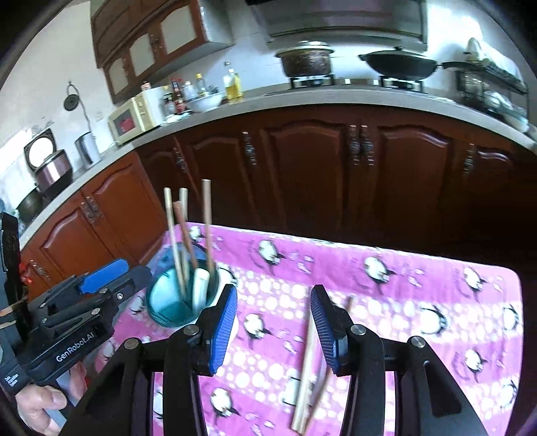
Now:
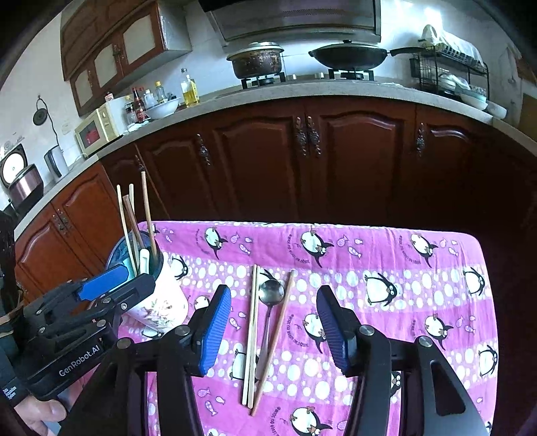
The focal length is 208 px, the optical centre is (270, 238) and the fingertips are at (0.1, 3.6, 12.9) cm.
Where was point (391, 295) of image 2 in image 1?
[441, 328]
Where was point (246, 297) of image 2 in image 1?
[304, 321]
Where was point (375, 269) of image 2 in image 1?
[430, 300]
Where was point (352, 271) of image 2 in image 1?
[410, 301]
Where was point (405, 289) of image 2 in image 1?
[453, 322]
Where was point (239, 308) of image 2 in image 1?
[295, 331]
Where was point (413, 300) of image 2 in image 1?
[459, 333]
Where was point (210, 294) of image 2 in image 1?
[261, 312]
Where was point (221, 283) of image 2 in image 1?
[276, 301]
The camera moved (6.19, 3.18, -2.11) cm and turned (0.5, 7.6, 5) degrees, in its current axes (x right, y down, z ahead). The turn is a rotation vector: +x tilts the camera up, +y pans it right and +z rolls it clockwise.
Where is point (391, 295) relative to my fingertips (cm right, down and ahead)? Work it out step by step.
Match in image 1: (441, 328)
Lens distortion: too large to triangulate
Depth by eye ≈ 27.4 cm
Right of the camera ≈ 18.8 cm
Down from the camera ≈ 8.9 cm
Offset = (right, down, depth) − fingertips = (18.8, 8.9, 27.4) − (0.1, 3.6, 12.9) = (18.7, 5.3, 14.5) cm
Between the fingers? no
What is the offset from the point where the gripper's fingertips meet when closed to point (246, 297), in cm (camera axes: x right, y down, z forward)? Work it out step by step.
Match in image 1: (304, 321)
Lens distortion: too large to triangulate
Depth by eye ≈ 33.3 cm
Right of the camera ≈ -3.9 cm
Down from the camera ≈ 9.9 cm
Offset = (right, down, depth) − fingertips = (-3.9, 9.9, 33.3) − (0.1, 3.6, 12.9) = (-4.0, 6.3, 20.4) cm
Between the fingers? no
